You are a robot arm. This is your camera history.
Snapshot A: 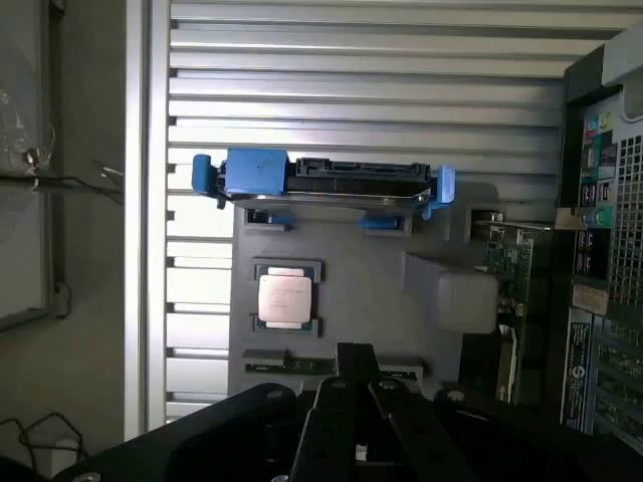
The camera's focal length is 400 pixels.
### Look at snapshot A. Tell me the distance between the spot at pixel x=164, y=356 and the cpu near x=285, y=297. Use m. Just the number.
0.124

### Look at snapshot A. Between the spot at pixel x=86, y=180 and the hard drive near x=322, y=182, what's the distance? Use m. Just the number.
1.179

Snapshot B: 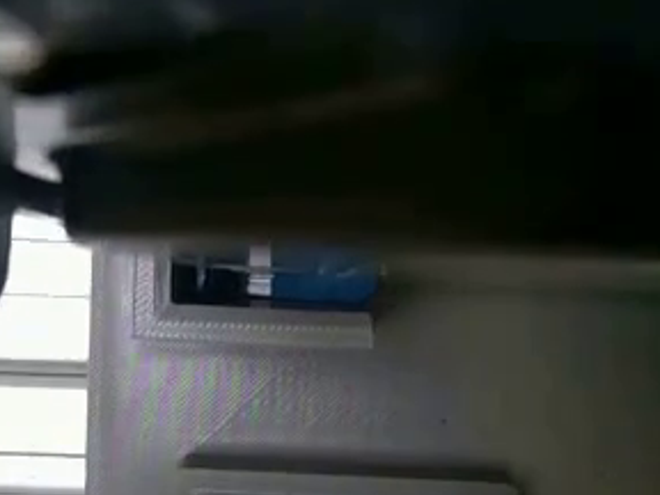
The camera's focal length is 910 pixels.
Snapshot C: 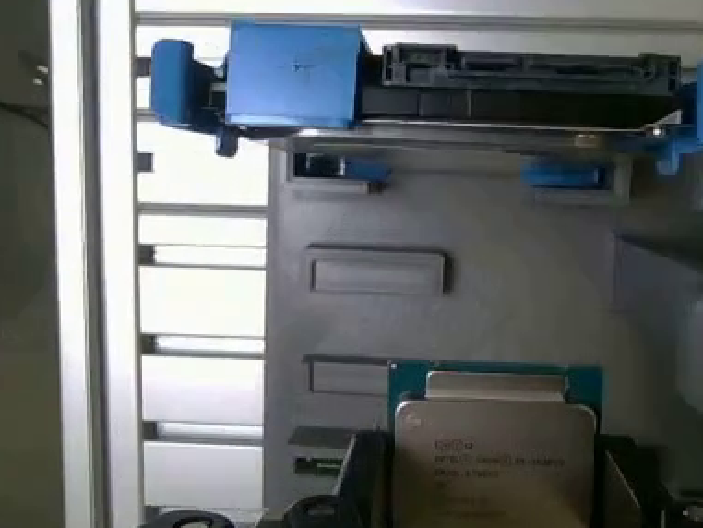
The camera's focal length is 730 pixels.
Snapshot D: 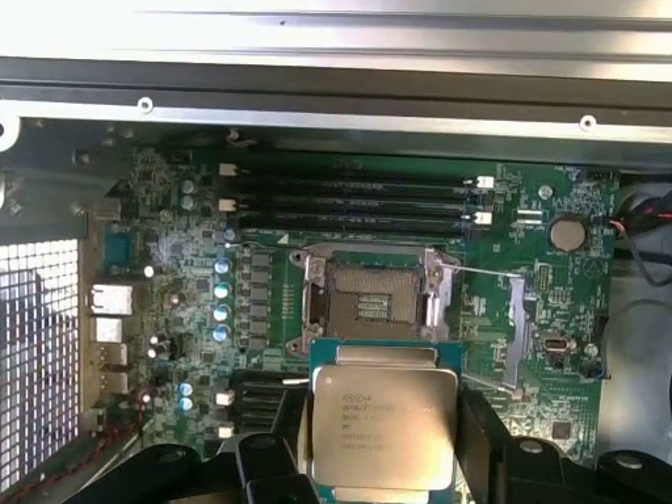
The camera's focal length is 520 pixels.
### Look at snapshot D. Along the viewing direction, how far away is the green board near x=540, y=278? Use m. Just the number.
0.314

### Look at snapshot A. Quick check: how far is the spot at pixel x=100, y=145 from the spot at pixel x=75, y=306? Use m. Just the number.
0.485

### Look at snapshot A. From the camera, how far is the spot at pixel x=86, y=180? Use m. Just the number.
1.131

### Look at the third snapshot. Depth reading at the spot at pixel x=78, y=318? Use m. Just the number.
0.331

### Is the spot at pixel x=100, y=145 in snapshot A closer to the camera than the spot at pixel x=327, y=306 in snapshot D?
no

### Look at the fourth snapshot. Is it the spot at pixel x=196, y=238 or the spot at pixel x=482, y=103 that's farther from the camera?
spot at pixel x=196, y=238

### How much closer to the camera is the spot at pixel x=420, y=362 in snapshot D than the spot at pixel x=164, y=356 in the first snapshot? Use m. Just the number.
0.199

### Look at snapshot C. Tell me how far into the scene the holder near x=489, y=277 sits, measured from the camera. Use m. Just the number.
0.296

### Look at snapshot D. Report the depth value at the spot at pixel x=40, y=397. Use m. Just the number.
0.248

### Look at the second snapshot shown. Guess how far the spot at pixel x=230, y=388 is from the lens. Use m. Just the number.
0.158

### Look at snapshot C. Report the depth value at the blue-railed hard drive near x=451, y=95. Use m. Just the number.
0.146

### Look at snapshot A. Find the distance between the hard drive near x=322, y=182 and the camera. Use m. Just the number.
0.178

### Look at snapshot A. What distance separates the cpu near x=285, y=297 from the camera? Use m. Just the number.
0.316

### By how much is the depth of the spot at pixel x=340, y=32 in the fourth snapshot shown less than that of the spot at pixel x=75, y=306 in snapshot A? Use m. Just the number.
1.014

